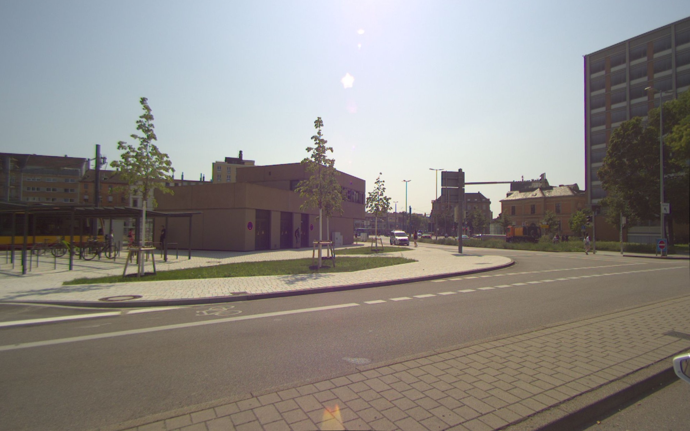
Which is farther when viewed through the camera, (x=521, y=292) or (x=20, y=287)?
(x=20, y=287)

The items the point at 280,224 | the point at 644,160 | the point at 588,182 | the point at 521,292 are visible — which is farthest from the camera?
the point at 588,182

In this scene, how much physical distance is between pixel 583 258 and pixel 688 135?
1343 inches

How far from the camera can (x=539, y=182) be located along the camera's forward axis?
29517mm

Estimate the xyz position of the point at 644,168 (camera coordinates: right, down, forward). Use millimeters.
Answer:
(35507, -5688, 42375)

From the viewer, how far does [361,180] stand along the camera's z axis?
143 ft

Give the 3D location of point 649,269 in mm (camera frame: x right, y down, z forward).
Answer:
(11181, 1824, 13090)

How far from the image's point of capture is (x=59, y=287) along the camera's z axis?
8636mm

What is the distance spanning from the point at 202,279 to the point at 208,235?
16181mm

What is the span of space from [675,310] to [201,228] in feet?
82.7

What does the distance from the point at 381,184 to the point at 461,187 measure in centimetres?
625

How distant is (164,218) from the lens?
27.0 meters

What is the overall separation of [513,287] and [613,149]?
49.3m

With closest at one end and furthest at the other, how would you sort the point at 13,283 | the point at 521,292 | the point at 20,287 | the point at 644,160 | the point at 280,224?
the point at 521,292 < the point at 20,287 < the point at 13,283 < the point at 280,224 < the point at 644,160

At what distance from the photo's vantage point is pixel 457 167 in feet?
88.9

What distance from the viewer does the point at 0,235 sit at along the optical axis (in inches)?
969

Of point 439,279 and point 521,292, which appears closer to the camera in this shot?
point 521,292

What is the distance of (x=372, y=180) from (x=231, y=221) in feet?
35.8

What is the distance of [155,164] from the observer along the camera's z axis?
39.4 feet

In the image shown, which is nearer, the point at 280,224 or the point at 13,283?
the point at 13,283

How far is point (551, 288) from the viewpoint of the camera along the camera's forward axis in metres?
8.61

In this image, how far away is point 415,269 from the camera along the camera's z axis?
12.0m

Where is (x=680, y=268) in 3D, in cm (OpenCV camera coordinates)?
(1261, 184, 1342)
